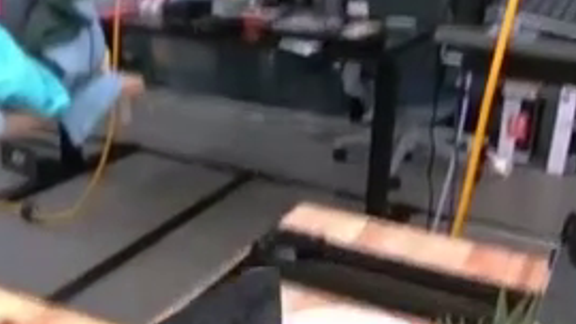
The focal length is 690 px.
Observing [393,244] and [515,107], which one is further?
[515,107]

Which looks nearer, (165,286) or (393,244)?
(393,244)

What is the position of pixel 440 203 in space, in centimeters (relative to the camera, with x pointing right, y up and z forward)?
(63.7, -17.3, 281.5)

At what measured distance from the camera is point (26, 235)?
8.507 feet

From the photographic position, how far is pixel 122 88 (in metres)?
1.486

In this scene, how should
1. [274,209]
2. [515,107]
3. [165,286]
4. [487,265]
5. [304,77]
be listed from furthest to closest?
[304,77]
[515,107]
[274,209]
[165,286]
[487,265]

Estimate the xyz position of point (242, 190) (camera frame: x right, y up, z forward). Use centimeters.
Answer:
(-18.8, -12.5, 301.5)

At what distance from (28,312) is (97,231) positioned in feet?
7.697

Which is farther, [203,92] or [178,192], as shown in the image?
[203,92]

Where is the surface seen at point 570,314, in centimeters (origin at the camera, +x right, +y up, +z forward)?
(26.9, -14.5, 62.6)

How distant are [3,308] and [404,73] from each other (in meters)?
2.001

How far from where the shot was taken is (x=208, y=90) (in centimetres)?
394.8

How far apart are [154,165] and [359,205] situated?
39.63 inches

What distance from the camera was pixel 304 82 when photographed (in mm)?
3701

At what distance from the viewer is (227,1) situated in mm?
2355

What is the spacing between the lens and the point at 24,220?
8.876 feet

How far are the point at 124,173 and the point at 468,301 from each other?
265.1cm

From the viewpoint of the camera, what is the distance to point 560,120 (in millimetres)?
3151

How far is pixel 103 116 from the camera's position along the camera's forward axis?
1.438m

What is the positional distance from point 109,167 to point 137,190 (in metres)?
0.292

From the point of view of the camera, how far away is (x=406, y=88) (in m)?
2.389

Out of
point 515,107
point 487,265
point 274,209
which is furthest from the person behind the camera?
point 515,107

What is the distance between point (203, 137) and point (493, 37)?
264.9 cm
